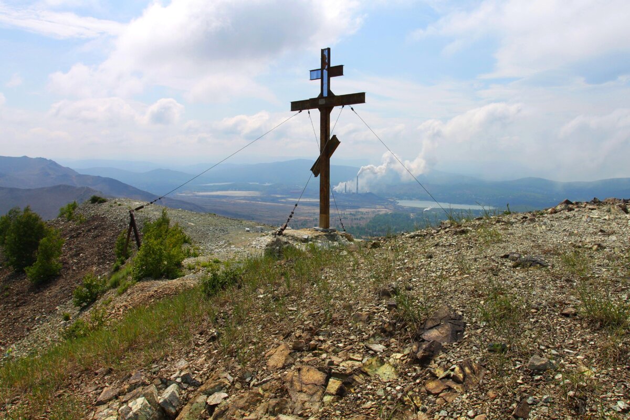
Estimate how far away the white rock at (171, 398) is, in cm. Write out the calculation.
Edge pixels: (173, 383), (173, 417)
Actual size ≈ 39.9 cm
Size in pixels = 417 - 383 = 34 px
Focal length ≈ 380 px
Depth = focal length × actual size / size in pixels = 380 × 39.9 / 34 = 445.9 cm
